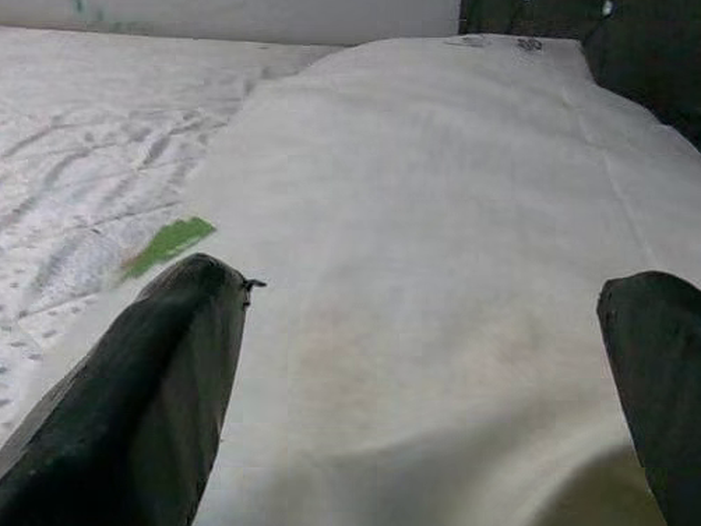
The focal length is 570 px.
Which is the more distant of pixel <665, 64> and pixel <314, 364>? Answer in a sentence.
Of pixel <665, 64> and pixel <314, 364>, the one farther from the camera is pixel <665, 64>.

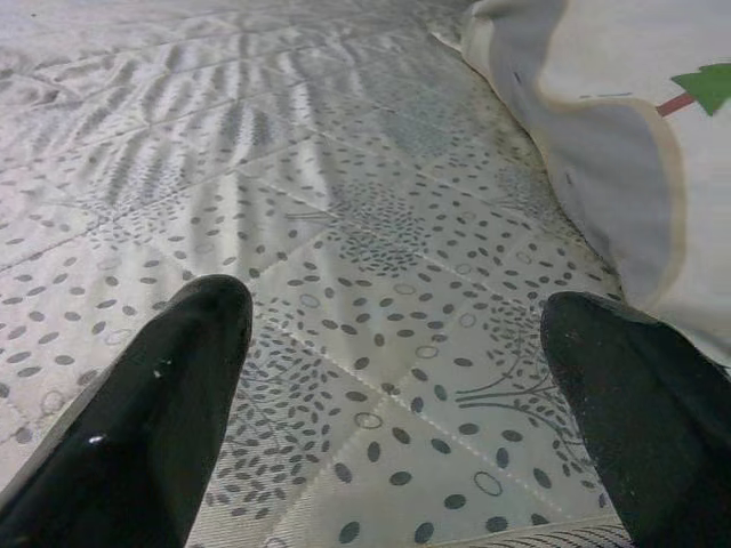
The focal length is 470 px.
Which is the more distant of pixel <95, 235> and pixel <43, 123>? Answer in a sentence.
Of pixel <95, 235> and pixel <43, 123>, the one farther from the camera is pixel <43, 123>.

